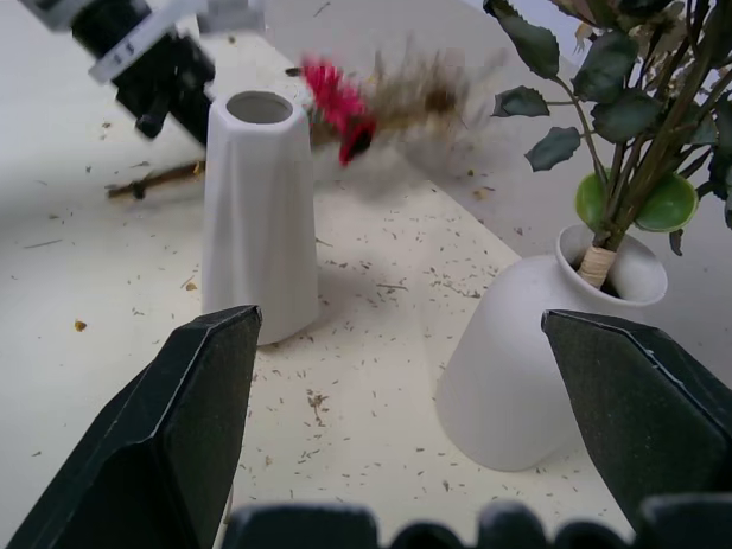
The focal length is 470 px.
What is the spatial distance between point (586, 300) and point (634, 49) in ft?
0.326

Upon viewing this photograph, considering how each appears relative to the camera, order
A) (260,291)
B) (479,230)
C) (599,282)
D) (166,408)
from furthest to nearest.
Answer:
(479,230) → (260,291) → (599,282) → (166,408)

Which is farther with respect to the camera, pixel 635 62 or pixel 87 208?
pixel 87 208

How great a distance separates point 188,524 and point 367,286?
0.948ft

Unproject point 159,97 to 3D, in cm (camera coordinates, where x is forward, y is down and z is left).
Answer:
(31.5, -11.9, 13.9)

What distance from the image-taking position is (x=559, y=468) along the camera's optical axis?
0.282 metres

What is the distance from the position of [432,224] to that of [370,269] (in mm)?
81

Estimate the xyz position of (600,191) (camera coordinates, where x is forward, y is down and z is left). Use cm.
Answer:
(20.6, -3.7, -10.4)

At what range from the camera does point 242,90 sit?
219 millimetres

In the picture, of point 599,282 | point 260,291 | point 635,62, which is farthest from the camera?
point 260,291

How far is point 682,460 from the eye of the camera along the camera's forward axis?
6.4 centimetres

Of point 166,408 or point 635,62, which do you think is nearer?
point 166,408

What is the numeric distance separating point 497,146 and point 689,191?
0.338 m

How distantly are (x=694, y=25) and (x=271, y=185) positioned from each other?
177 mm

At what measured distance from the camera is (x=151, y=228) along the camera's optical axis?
0.350m

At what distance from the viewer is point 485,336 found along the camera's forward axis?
23.6 cm

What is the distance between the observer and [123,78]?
0.302 metres

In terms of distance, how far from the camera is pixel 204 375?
70mm

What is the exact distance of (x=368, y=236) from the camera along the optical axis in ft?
1.259

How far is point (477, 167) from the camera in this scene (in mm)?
474

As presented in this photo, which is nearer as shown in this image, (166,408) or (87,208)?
(166,408)

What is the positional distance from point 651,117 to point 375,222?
0.787ft

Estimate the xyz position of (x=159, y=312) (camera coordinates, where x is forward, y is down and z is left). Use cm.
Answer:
(30.6, 2.5, 13.4)
